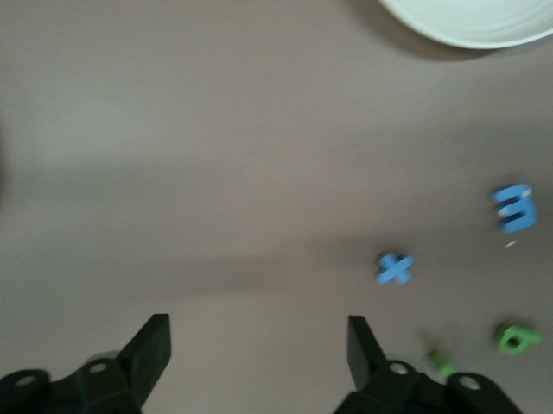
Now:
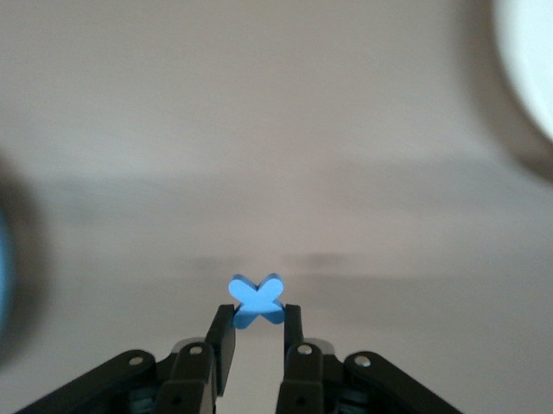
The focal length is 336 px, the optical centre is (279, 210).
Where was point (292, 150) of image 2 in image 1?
[204, 37]
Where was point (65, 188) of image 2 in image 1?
[14, 79]
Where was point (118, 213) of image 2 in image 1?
[65, 100]
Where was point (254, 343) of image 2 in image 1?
[188, 203]
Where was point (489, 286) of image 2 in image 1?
[368, 144]
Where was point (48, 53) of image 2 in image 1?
out of view
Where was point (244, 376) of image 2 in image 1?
[182, 231]
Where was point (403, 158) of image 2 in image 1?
[294, 40]
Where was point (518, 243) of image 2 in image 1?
[388, 108]
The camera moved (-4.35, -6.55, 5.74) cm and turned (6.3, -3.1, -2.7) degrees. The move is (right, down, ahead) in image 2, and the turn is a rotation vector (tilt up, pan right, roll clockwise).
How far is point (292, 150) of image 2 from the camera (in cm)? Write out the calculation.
Match in image 1: (204, 37)
Lens distortion: small
With the camera's turn undone = (204, 37) rotated by (-6.3, 3.1, 2.7) degrees = (233, 80)
Shift in y = 80 - 150 = -70 px
Pixels from centre = 80 - 210 = -130 px
Depth = (focal length * move down - pixels from centre * move ahead) / shift = (336 * (-6.55) - (-130) * 5.74) / (-70) = (-2200.8 - (-746.2)) / (-70) = -1454.6 / (-70) = 20.8 cm
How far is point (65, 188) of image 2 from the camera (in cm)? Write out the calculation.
Match in image 1: (14, 79)
Lens distortion: small
With the camera's turn undone = (14, 79) rotated by (-6.3, 3.1, 2.7) degrees = (56, 113)
Shift in y = 113 - 188 = -75 px
Pixels from centre = 113 - 210 = -97 px
Depth = (focal length * move down - pixels from centre * move ahead) / shift = (336 * (-6.55) - (-97) * 5.74) / (-75) = (-2200.8 - (-556.78)) / (-75) = -1644.02 / (-75) = 21.9 cm
